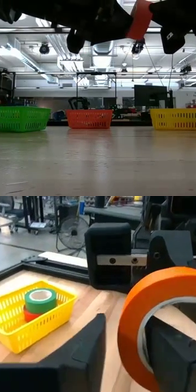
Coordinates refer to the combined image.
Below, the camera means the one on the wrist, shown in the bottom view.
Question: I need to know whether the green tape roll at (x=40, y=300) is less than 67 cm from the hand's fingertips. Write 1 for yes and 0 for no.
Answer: 1

